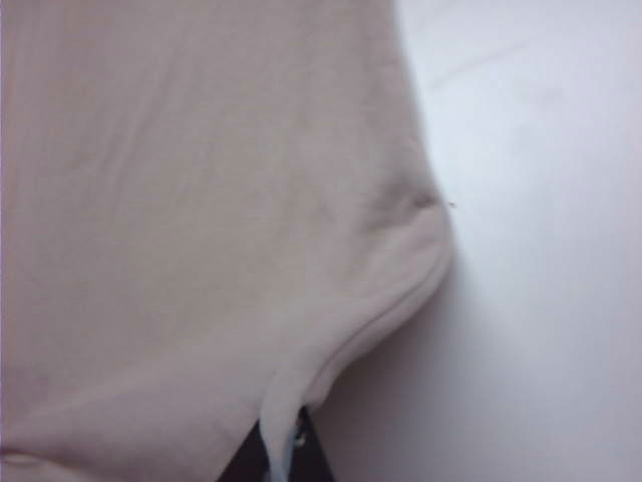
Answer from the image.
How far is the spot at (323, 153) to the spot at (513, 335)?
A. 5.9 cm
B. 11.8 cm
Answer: B
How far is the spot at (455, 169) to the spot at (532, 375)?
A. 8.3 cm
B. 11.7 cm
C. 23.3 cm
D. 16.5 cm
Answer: A
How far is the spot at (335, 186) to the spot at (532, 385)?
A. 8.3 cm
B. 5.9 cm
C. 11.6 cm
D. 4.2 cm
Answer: C
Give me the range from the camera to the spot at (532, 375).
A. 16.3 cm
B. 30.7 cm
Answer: A
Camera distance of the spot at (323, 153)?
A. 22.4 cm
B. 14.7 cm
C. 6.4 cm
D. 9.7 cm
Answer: A
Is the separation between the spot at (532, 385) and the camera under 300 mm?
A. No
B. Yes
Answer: B
